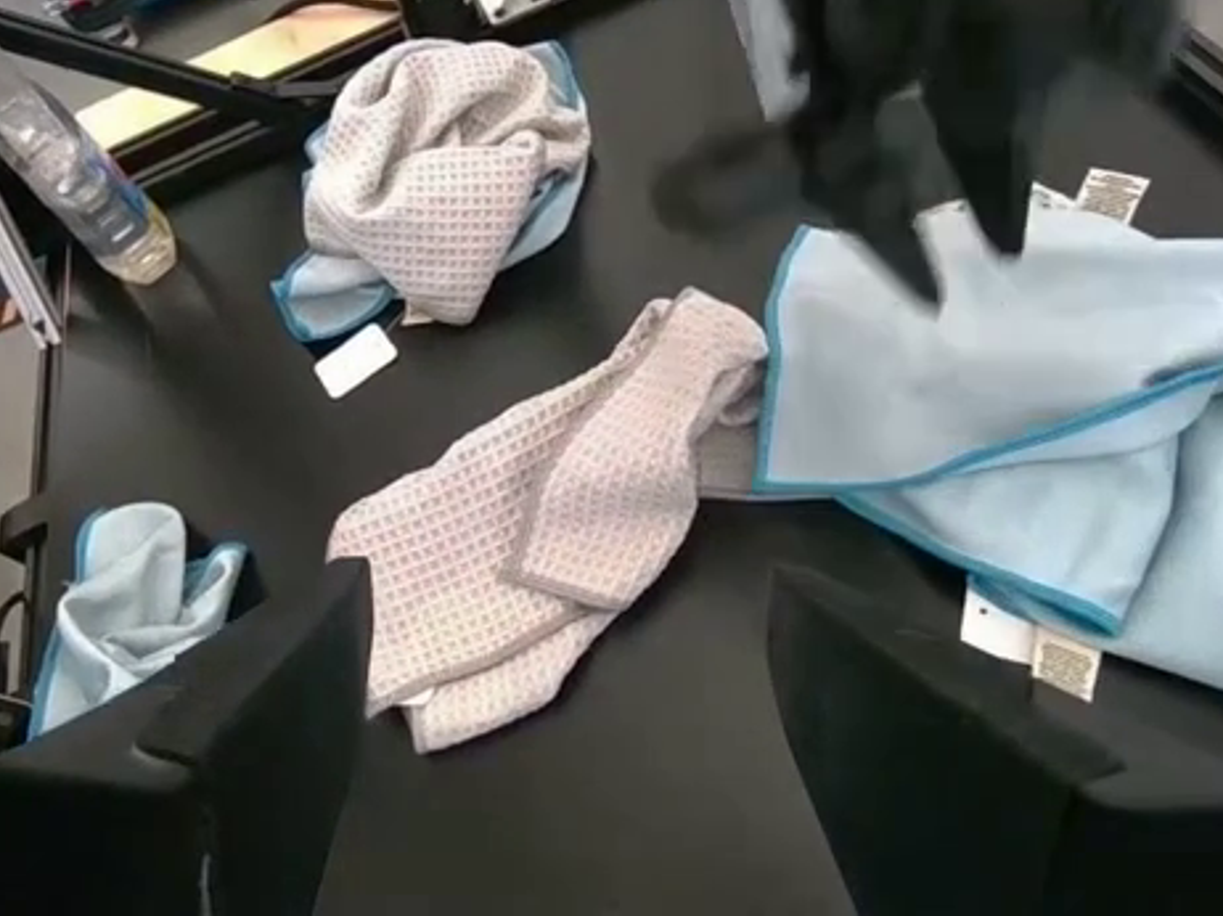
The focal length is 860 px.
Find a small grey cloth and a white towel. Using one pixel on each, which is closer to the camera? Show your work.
Small grey cloth: at (520, 541), depth ~ 42.5 cm
White towel: at (448, 146), depth ~ 53.2 cm
Comparison: 42.5 < 53.2
Closer to the camera: small grey cloth
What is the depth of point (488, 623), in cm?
41.8
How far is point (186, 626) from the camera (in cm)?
43.9
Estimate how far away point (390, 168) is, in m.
0.54
